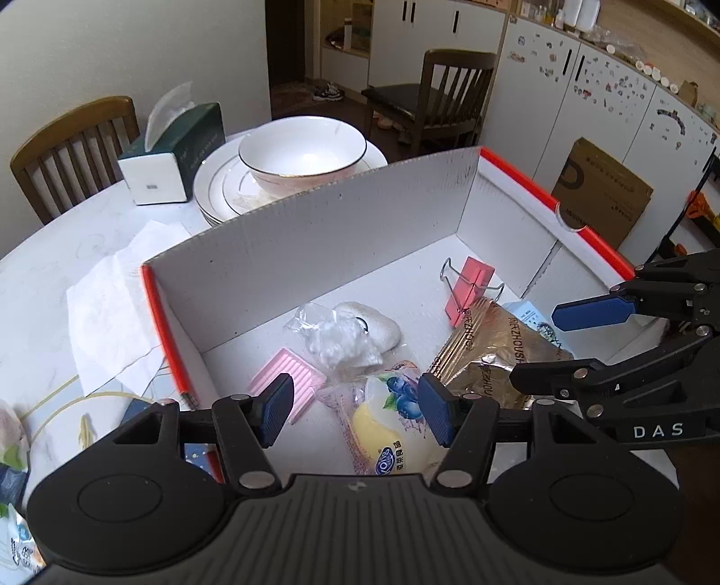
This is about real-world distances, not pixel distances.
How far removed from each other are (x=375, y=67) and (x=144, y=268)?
249.3 cm

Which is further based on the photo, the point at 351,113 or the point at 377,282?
the point at 351,113

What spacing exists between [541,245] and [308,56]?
303.9 centimetres

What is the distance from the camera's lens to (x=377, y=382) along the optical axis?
0.637 feet

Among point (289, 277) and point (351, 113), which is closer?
point (289, 277)

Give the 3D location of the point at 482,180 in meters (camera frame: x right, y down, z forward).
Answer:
(0.115, -0.109, 0.279)

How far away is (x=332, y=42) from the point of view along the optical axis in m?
2.172

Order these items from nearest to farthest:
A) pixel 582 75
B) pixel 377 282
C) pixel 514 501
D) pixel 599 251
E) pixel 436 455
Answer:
pixel 514 501
pixel 436 455
pixel 599 251
pixel 377 282
pixel 582 75

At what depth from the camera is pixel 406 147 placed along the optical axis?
1.886 meters

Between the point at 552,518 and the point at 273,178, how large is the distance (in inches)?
10.66

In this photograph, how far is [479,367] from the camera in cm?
19.5

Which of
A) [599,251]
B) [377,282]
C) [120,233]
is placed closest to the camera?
[599,251]

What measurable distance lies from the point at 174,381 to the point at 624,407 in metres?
0.180

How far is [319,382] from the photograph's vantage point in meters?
0.239

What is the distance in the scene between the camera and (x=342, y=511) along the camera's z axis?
5.0cm

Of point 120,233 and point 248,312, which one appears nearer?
point 248,312

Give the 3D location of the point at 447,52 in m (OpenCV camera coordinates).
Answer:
(0.335, -0.904, 0.954)

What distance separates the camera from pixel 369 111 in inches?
57.71

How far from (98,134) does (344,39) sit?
7.184ft

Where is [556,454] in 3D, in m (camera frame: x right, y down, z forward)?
(0.046, 0.035, 0.061)

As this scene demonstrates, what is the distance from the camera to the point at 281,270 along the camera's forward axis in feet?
0.780

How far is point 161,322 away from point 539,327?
0.260m

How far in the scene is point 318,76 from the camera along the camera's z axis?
249.8cm
